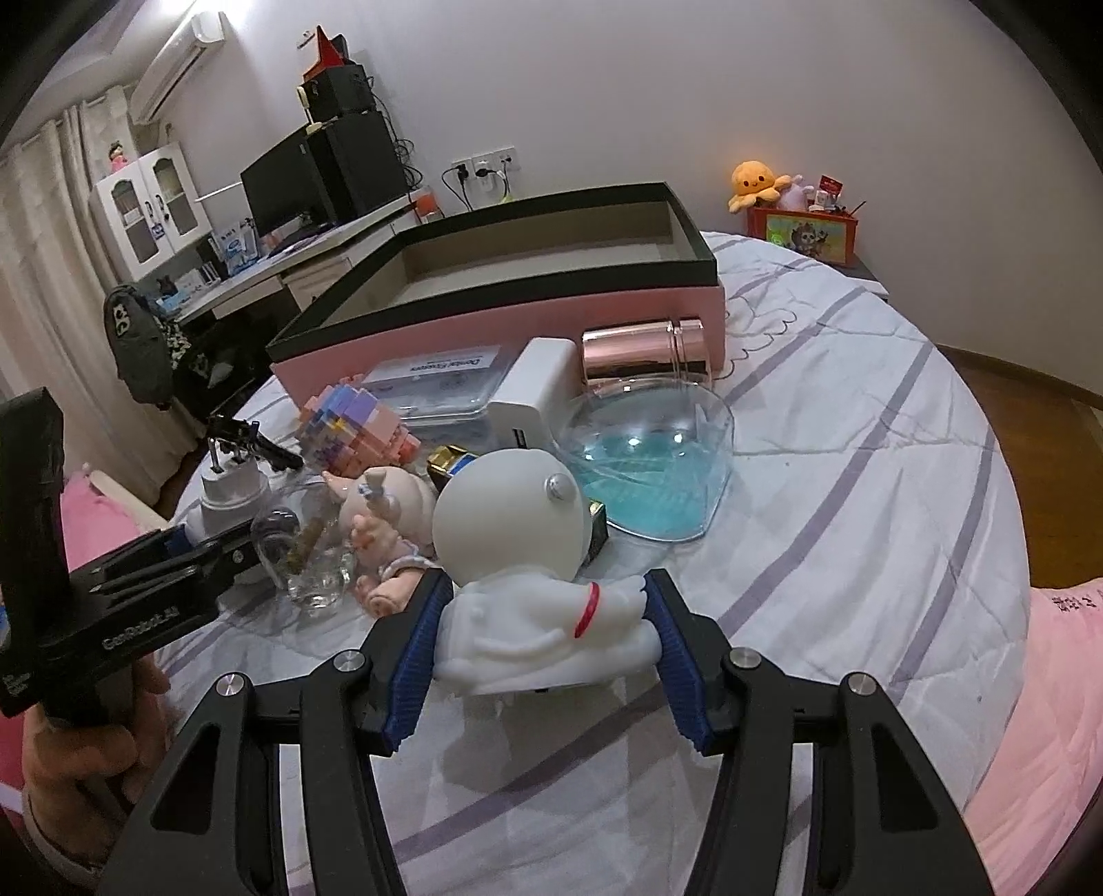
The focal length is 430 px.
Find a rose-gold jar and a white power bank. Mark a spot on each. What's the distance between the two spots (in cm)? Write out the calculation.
Rose-gold jar: pixel (660, 347), depth ≈ 16.1 cm
White power bank: pixel (530, 402), depth ≈ 15.9 cm
Difference across the image ≈ 5.7 cm
Depth difference = 16.1 − 15.9 = 0.2 cm
Total distance = √(difference across the image² + depth difference²) = √(5.7² + 0.2²) = 5.7 cm
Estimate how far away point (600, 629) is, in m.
0.085
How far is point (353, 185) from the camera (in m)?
1.019
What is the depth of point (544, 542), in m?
0.099
